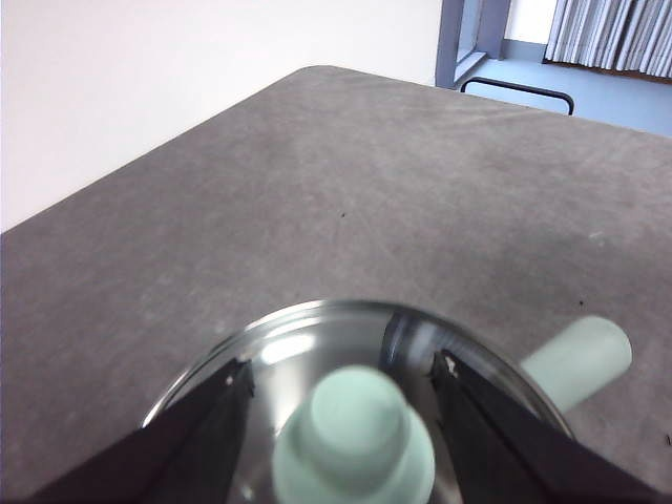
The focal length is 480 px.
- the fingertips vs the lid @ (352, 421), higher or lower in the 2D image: higher
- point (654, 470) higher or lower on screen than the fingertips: lower
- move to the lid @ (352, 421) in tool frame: 0.2 centimetres right / 1.9 centimetres down / 0.6 centimetres back
